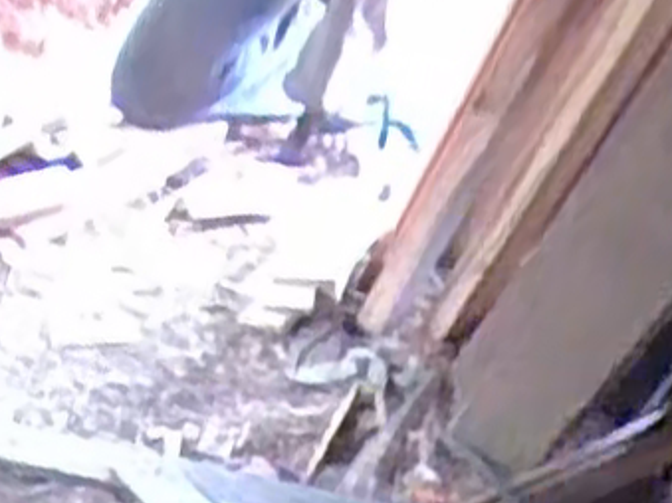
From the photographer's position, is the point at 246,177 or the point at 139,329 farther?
the point at 246,177

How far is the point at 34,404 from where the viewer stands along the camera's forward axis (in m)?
1.234

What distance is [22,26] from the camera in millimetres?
2351

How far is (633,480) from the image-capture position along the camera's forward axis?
3.692ft

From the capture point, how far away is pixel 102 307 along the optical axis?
1446mm

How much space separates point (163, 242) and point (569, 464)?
71.7cm

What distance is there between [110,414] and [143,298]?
258mm

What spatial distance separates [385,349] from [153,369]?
0.233 metres

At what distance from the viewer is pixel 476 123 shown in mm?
1242

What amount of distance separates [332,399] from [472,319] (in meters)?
0.200

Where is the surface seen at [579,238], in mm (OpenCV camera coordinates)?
(196, -10, 1112)

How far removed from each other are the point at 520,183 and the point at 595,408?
0.873ft

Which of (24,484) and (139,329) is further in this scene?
(139,329)

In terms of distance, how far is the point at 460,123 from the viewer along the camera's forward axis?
49.13 inches

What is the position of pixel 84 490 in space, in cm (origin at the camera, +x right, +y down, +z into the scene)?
(-20.7, 19.7, 108.2)

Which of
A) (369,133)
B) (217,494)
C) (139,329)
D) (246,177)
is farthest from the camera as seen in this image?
(369,133)

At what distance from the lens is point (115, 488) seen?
1.071m

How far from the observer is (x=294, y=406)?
1261 mm

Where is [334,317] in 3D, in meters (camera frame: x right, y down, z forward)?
(-0.002, 0.068, 1.379)

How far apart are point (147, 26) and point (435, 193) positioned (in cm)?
58.8

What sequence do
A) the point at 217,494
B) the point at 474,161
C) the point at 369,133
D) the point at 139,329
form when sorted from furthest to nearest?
the point at 369,133 → the point at 139,329 → the point at 474,161 → the point at 217,494

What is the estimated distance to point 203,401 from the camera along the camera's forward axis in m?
1.279

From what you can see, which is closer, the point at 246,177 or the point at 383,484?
the point at 383,484
